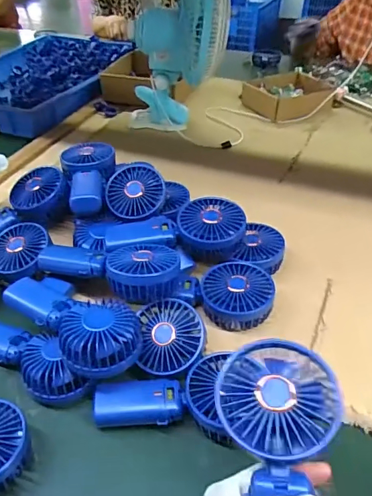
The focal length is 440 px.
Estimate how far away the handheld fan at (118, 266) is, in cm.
54.5
